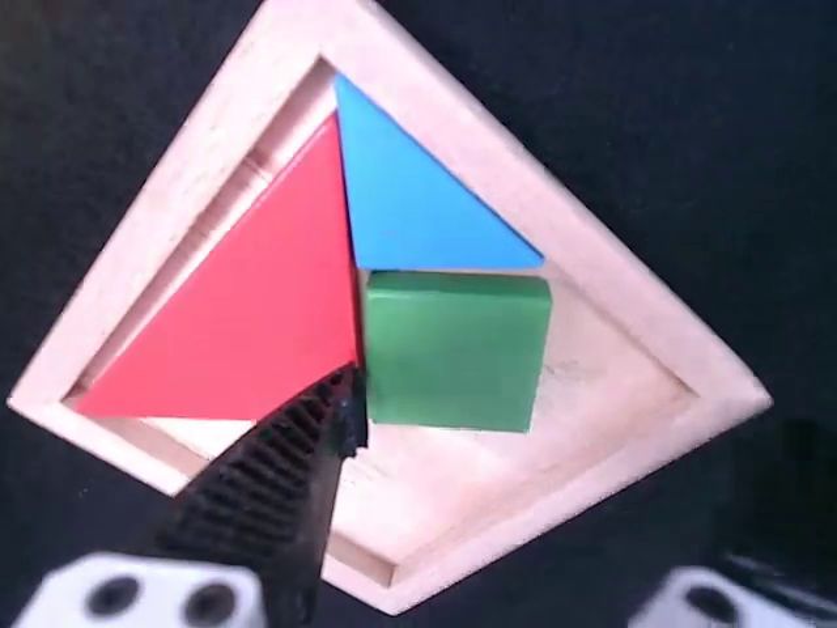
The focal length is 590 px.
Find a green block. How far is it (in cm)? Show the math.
Location: (454, 340)
Edges: (364, 347), (542, 355)
Size in pixels = √((542 - 364)² + (355 - 347)²) = 178 px
Physical size ≈ 3.7 cm
Depth = focal length · physical size / size in pixels = 590 · 3.7 / 178 = 12.3 cm
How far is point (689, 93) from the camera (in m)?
0.102
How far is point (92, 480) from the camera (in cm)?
16.6
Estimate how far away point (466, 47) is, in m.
0.100
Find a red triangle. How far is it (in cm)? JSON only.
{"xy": [263, 319], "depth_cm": 12.7}
